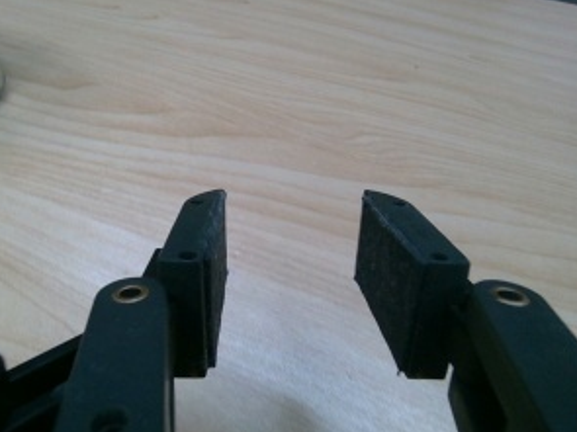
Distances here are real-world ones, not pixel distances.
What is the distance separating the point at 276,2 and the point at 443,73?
0.14 meters

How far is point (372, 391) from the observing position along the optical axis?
134 millimetres

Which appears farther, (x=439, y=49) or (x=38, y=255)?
(x=439, y=49)

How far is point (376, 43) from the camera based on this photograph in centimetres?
30.7

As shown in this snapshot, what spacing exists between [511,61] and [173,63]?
0.24 meters

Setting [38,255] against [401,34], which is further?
[401,34]

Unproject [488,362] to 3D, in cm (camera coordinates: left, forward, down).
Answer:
(-2.9, 6.4, 2.1)

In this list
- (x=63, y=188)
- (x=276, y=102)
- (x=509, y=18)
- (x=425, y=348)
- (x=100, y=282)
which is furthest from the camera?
(x=509, y=18)

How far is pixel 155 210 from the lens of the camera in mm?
173

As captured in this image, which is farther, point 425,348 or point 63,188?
point 63,188

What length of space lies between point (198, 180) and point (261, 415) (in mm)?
103

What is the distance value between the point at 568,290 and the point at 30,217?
0.699 feet

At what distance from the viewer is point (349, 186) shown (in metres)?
0.20

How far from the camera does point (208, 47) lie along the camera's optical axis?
273mm

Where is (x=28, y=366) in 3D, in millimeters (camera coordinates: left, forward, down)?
(39, 61, 23)

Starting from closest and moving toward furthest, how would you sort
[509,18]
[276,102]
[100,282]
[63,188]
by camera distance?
[100,282], [63,188], [276,102], [509,18]

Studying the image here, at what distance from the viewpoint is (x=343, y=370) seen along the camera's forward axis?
137mm

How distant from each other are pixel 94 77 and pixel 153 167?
0.289 ft

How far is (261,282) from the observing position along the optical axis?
0.16m

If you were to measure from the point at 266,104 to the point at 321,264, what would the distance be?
111 mm

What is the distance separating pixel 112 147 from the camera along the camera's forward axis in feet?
0.64

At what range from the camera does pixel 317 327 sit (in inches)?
5.77

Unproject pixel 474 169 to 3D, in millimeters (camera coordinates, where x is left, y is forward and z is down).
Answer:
(-93, 220, -24)
